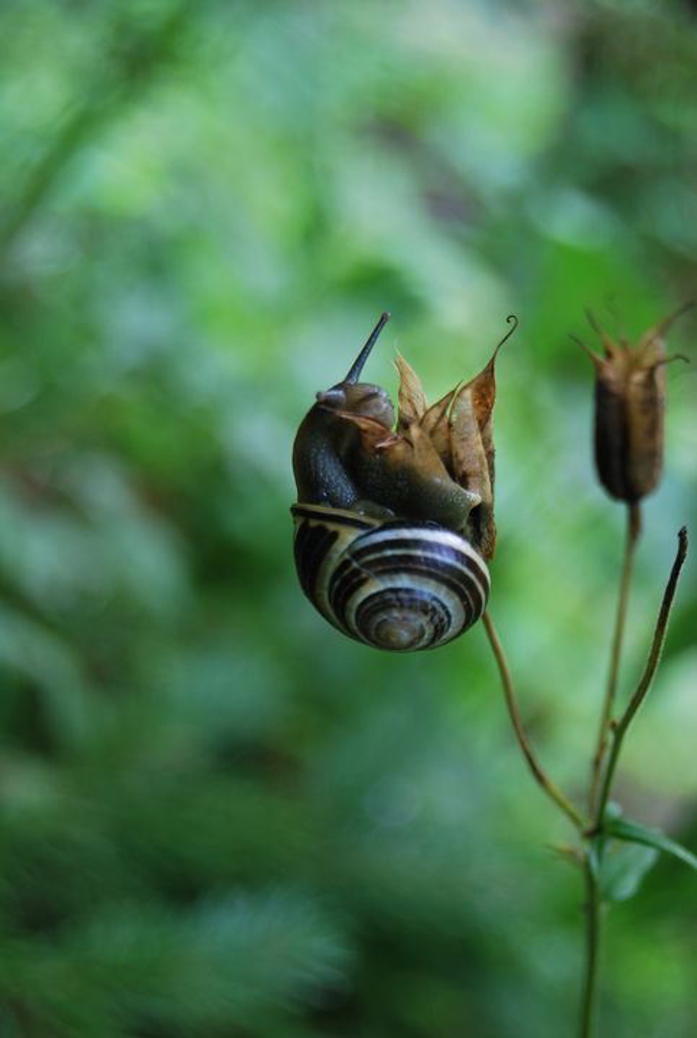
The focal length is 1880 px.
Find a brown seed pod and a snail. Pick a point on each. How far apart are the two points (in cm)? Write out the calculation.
Brown seed pod: pixel (631, 410), depth ≈ 21.6 cm
Snail: pixel (396, 506), depth ≈ 19.3 cm
Gap across the image ≈ 3.0 cm
Depth gap = 21.6 - 19.3 = 2.3 cm
Distance = √(gap across the image² + depth gap²) = √(3.0² + 2.3²) = 3.8 cm
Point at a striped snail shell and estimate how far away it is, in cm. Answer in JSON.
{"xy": [388, 577], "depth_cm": 18.9}
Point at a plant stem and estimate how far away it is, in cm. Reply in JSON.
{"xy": [615, 649], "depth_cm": 20.9}
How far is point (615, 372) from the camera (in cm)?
21.6
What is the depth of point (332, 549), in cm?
18.9
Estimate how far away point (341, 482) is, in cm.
19.9
